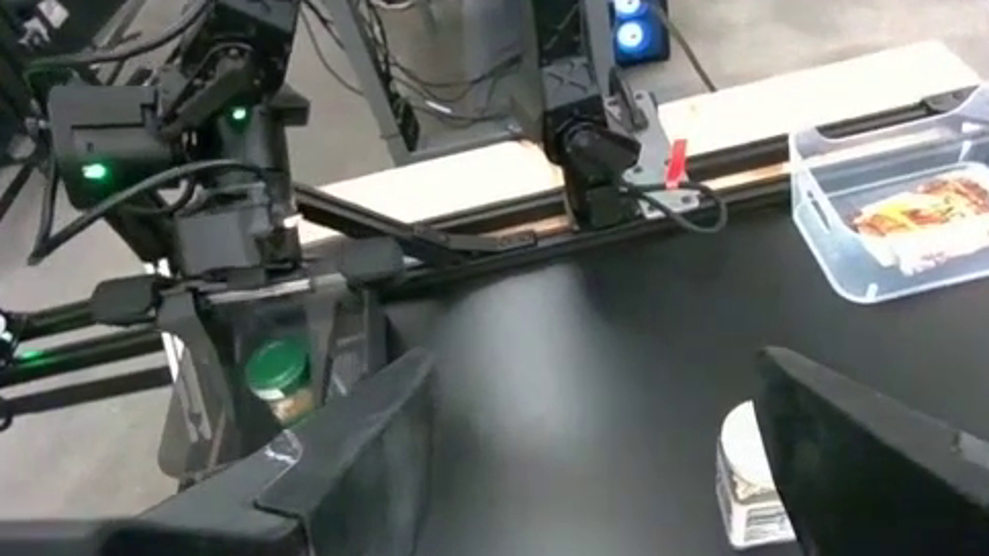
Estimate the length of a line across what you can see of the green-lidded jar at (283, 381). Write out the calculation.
Physical span ≈ 4.1 cm
Endpoints: (248, 386), (309, 379)
Span in the image = √((309 − 248)² + (386 − 379)²) = 61 px
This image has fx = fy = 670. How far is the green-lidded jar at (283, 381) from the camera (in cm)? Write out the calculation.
Distance from the camera = focal length × physical span ÷ span in the image = 670 × 4.1 ÷ 61 = 45.0 cm
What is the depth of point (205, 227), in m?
0.375
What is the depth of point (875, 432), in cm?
7.5
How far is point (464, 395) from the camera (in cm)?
53.2
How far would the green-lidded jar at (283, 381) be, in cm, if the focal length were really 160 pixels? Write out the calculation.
Distance from the camera = focal length × physical span ÷ span in the image = 160 × 4.1 ÷ 61 = 10.8 cm
